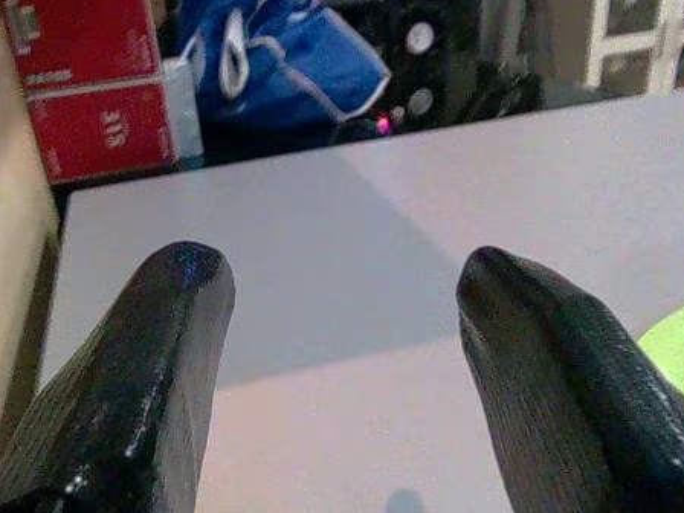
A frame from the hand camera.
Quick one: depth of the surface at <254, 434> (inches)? 12.6
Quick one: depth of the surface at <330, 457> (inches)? 12.0
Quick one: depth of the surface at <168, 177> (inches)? 26.5
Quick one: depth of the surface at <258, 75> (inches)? 30.5
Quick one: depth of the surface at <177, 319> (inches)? 2.9
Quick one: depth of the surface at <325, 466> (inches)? 11.8
